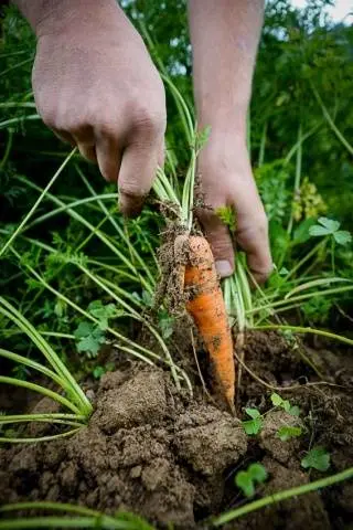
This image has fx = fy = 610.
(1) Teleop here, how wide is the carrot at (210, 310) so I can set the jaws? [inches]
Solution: 1.3
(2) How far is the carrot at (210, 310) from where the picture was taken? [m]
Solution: 0.551
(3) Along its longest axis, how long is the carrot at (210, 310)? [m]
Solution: 0.160
